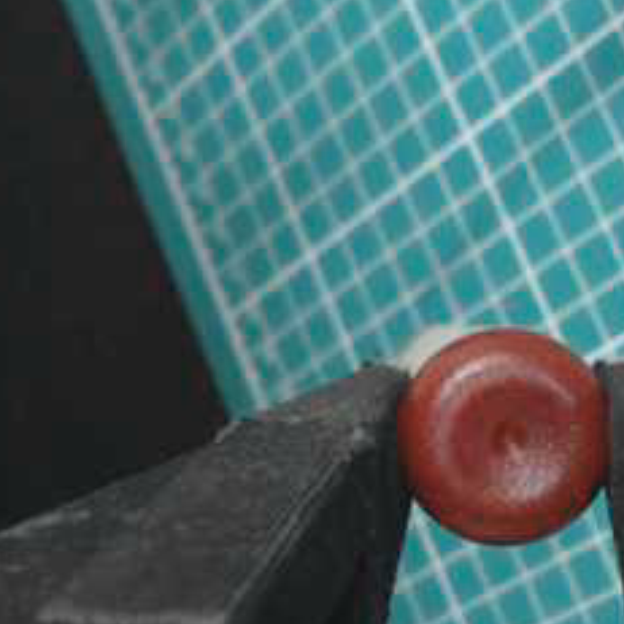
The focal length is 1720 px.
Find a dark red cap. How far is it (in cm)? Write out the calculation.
Position in the image: (503, 436)
Edge pixels: (502, 328), (502, 544)
Apparent size = 544 - 328 = 216 px
Real size ≈ 1.8 cm
Depth = focal length × real size / apparent size = 1720 × 1.8 / 216 = 14.3 cm
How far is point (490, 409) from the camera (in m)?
0.145
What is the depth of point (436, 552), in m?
0.346
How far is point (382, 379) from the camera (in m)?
0.150
